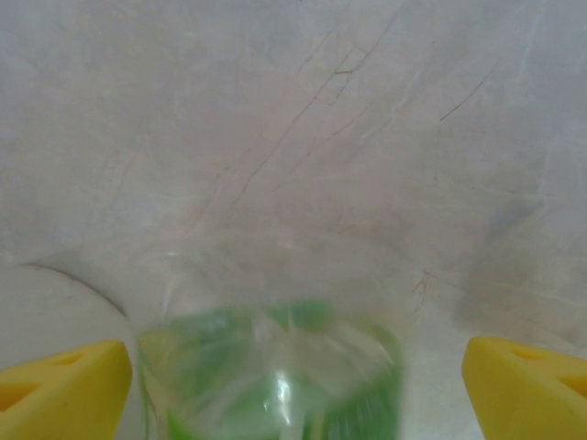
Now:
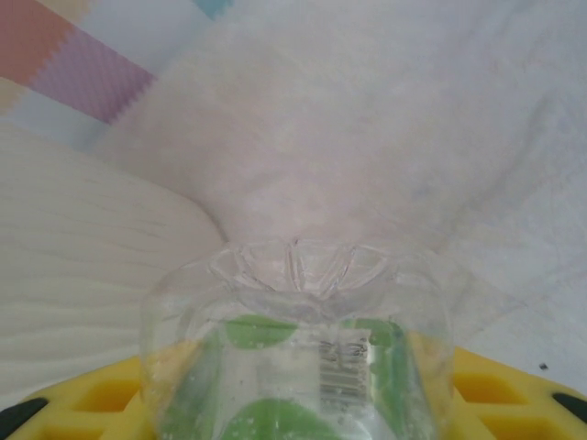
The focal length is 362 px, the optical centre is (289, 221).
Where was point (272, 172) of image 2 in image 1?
[186, 209]
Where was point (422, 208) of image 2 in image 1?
[524, 252]
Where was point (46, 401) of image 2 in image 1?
on the gripper
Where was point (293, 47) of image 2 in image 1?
out of view
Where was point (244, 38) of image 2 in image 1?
out of view
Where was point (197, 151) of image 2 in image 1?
[43, 186]
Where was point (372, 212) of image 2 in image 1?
[411, 268]
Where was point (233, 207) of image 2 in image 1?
[140, 280]
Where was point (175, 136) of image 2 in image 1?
out of view
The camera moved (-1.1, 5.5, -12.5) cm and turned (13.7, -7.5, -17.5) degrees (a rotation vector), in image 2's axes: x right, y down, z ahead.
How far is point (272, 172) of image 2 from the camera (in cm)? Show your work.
In image 1: (186, 209)
Lens distortion: small
With the camera's turn undone = (186, 209) rotated by (-13.7, 7.5, 17.5) degrees = (229, 271)
Shift in y = 271 − 172 = 99 px
Pixels from centre = 271 − 221 = 50 px
Depth = (focal length × move down − pixels from centre × move ahead) ÷ shift = (362 × 5.5 − 50 × (-12.5)) ÷ 99 = (1991 − (-625)) ÷ 99 = 2616 ÷ 99 = 26.4 cm
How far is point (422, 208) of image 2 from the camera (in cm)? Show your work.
In image 1: (524, 252)
Lens distortion: small
With the camera's turn undone = (524, 252) rotated by (-13.7, 7.5, 17.5) degrees = (582, 443)
Shift in y = 443 − 208 = 235 px
Pixels from centre = 443 − 221 = 222 px
Depth = (focal length × move down − pixels from centre × move ahead) ÷ shift = (362 × 5.5 − 222 × (-12.5)) ÷ 235 = (1991 − (-2775)) ÷ 235 = 4766 ÷ 235 = 20.3 cm
